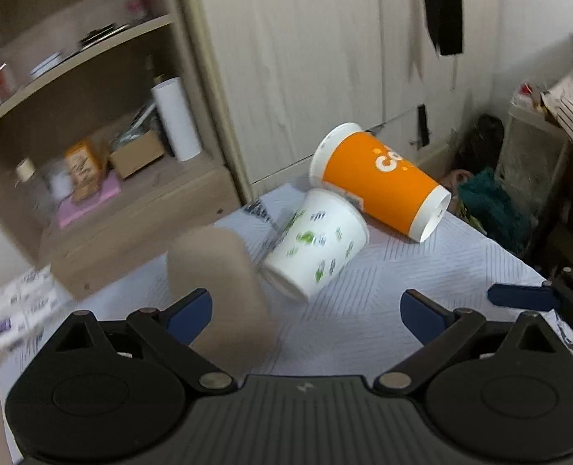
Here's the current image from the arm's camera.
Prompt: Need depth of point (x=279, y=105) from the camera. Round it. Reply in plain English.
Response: It's about 21 inches away.

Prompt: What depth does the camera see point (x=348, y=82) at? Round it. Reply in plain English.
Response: Point (x=348, y=82) sits about 23 inches away.

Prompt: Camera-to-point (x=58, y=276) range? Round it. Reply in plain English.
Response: That's 20 inches.

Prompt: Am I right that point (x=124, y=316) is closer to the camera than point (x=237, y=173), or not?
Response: Yes

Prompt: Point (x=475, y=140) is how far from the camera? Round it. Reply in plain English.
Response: It's roughly 38 inches from the lens.

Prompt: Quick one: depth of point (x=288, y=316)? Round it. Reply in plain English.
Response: The camera is 10 inches from point (x=288, y=316).

